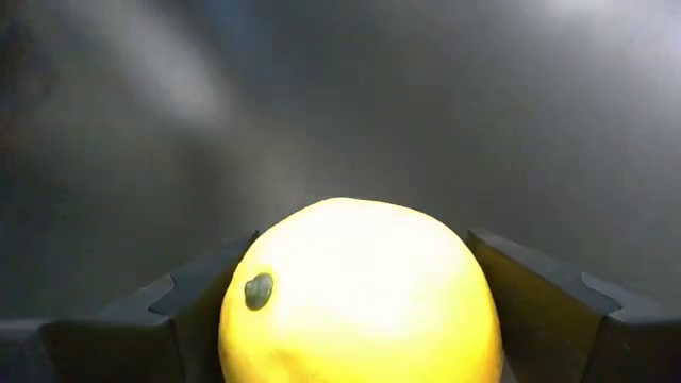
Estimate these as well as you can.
> How far into the scene is the lemon at (361, 293), counting from the camera?
A: 3 centimetres B: 6 centimetres
B
